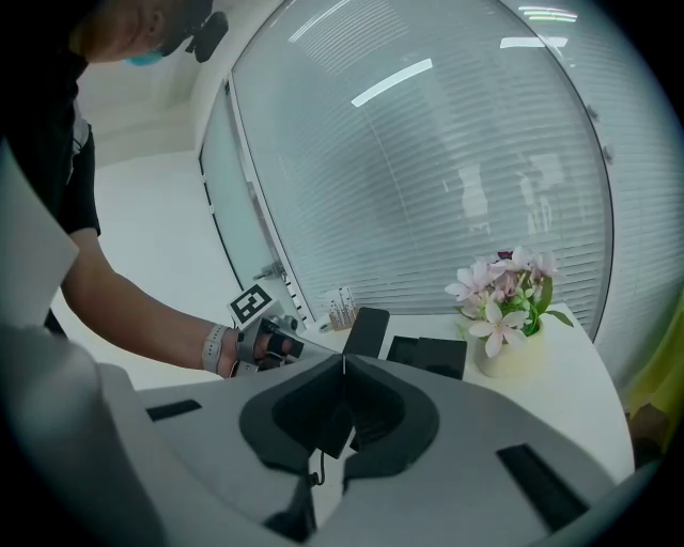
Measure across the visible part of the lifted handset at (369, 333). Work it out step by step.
Real size ≈ 4.4 cm
Edge pixels: (351, 328), (382, 337)
Apparent size = sqrt((382 - 351)^2 + (337 - 328)^2) = 32 px
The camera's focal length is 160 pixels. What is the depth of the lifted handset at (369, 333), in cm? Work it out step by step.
Distance from the camera = focal length * real size / apparent size = 160 * 4.4 / 32 = 22.0 cm
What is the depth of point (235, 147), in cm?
63.8
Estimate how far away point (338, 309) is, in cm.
54.2
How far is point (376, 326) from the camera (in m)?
0.209
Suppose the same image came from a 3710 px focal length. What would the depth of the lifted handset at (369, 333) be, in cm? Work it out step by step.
Distance from the camera = focal length * real size / apparent size = 3710 * 4.4 / 32 = 510.1 cm
